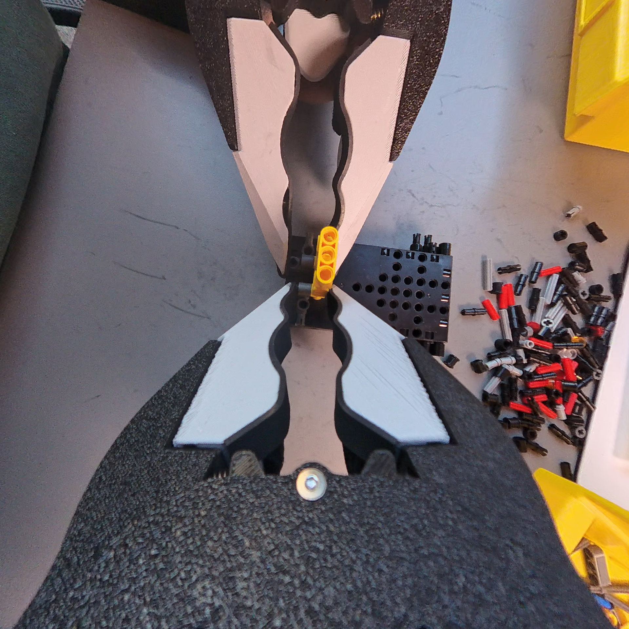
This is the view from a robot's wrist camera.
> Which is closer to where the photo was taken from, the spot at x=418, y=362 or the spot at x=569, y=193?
the spot at x=418, y=362
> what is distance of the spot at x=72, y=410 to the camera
6.8 in
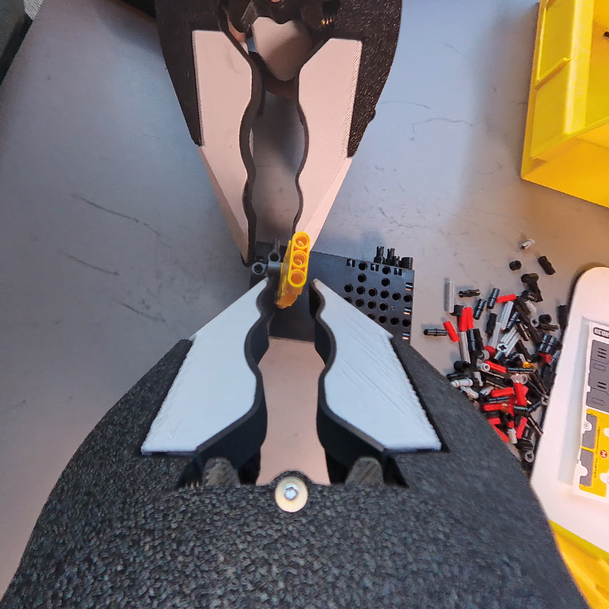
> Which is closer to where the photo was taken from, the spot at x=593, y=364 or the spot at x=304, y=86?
the spot at x=304, y=86
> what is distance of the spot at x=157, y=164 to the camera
7.5 in
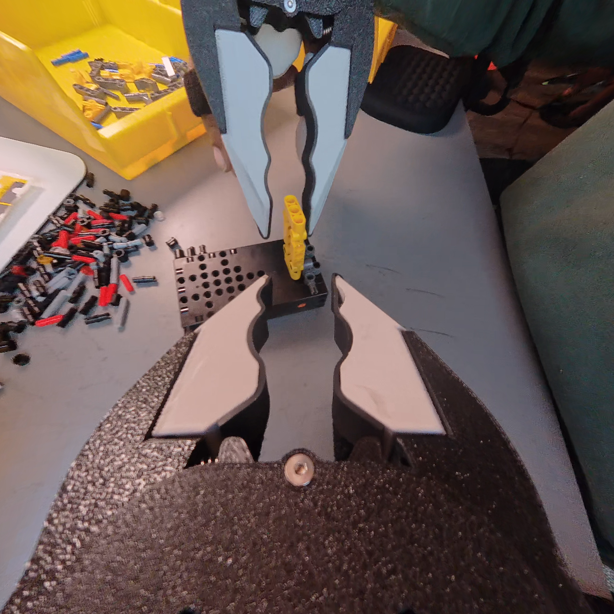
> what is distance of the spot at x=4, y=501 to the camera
5.7 in
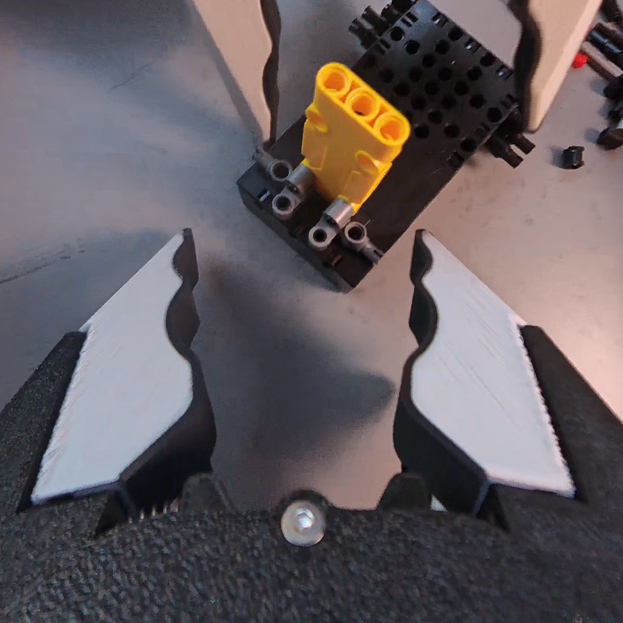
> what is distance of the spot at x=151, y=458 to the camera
2.6 in
